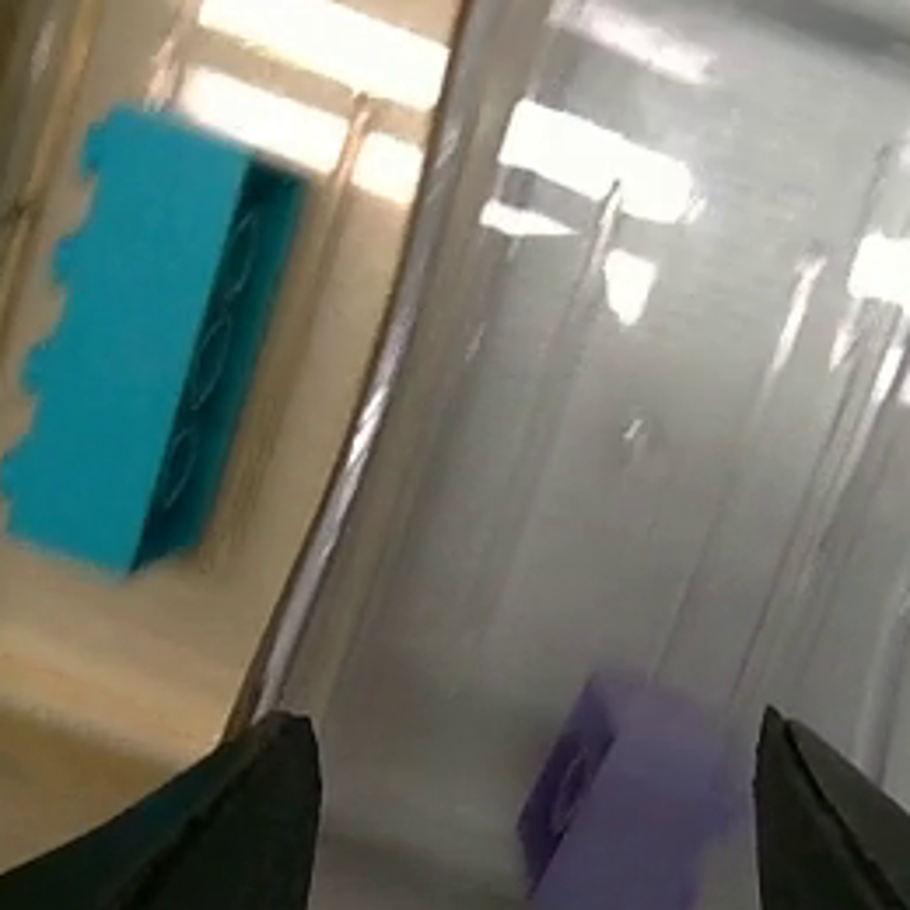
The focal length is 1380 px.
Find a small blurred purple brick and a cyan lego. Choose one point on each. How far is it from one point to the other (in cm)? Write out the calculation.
Small blurred purple brick: pixel (628, 813), depth ~ 19.7 cm
Cyan lego: pixel (155, 390), depth ~ 18.7 cm
Gap in the image plane ~ 8.8 cm
Depth gap = 19.7 - 18.7 = 1.0 cm
Distance = sqrt(gap in the image plane**2 + depth gap**2) = sqrt(8.8**2 + 1.0**2) = 8.9 cm
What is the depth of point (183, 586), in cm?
22.7
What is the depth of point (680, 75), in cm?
21.1
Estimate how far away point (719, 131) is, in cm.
21.2
